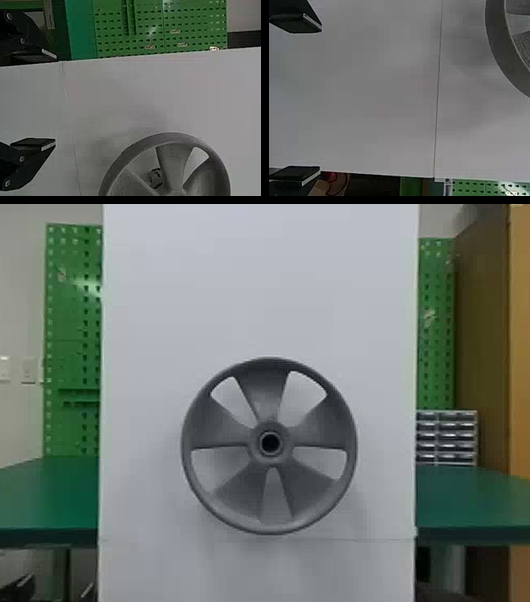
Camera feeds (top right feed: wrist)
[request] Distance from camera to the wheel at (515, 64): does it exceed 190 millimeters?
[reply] Yes
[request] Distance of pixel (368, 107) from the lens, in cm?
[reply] That's 36.9 centimeters.
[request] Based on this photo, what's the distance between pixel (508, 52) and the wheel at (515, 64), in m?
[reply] The distance is about 0.022 meters.
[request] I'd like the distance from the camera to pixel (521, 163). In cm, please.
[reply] I'd estimate 34.3 centimeters.
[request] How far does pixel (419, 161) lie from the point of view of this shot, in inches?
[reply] The depth is 13.9 inches.
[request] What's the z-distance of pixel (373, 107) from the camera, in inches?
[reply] 14.5 inches, roughly.
